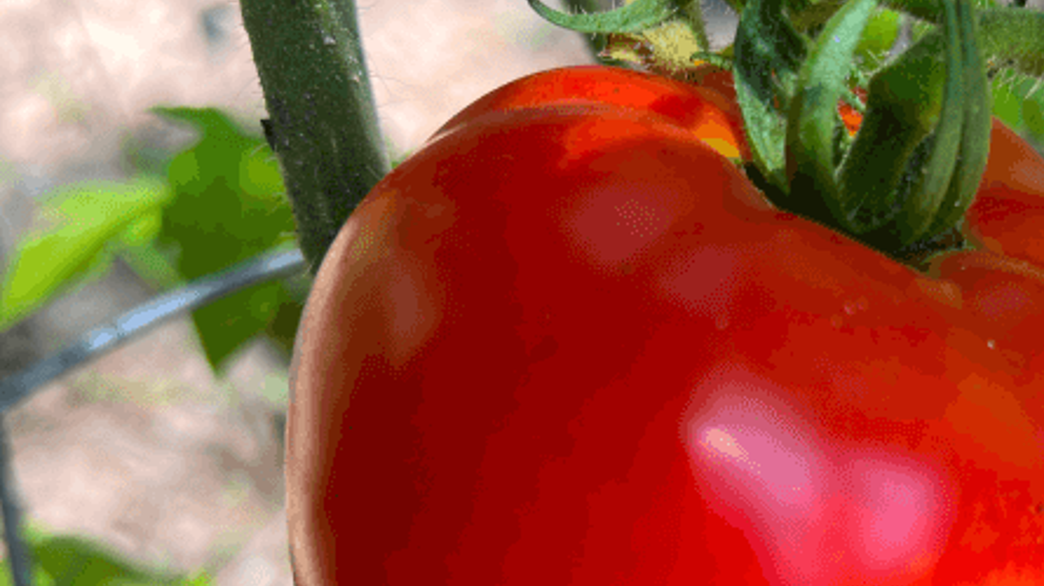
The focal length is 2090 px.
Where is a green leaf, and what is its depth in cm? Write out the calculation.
Pixel: (228, 228)
Opposite edges: (209, 108), (245, 343)
Span in pixels = √((245 - 209)² + (343 - 108)²) = 238 px
Actual span ≈ 3.5 cm
Distance = focal length · actual span / span in pixels = 2090 · 3.5 / 238 = 30.7 cm
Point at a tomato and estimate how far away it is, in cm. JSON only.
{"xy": [726, 498], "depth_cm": 17.0}
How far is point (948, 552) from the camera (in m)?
0.173
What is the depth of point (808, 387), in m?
0.169
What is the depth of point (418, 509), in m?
0.173
